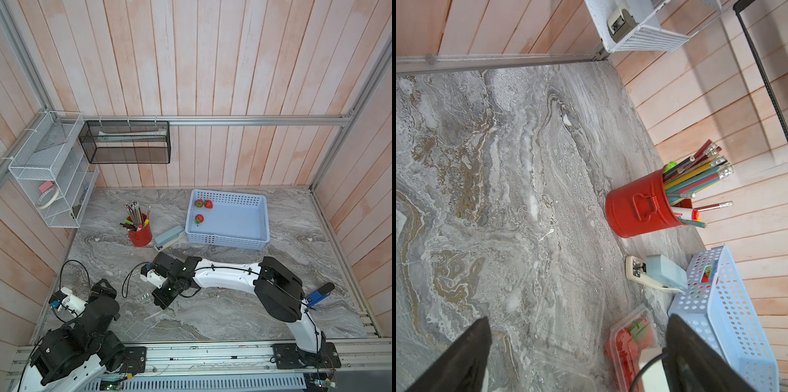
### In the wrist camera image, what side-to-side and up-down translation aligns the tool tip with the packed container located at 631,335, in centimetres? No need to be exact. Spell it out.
Right: seven centimetres, down: twenty-one centimetres.

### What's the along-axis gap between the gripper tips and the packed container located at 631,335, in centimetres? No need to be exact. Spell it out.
Thirteen centimetres.

